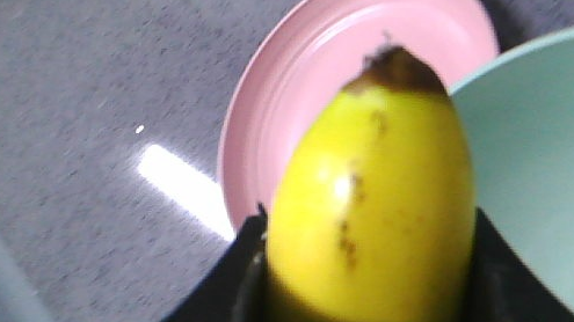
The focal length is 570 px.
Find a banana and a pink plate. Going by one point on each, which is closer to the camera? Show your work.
Banana: pixel (369, 242), depth ≈ 8.0 cm
Pink plate: pixel (413, 5), depth ≈ 35.6 cm
Comparison: 8.0 < 35.6
Answer: banana
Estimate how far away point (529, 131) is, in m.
0.23
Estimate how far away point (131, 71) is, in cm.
55.1
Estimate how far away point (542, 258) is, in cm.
25.0
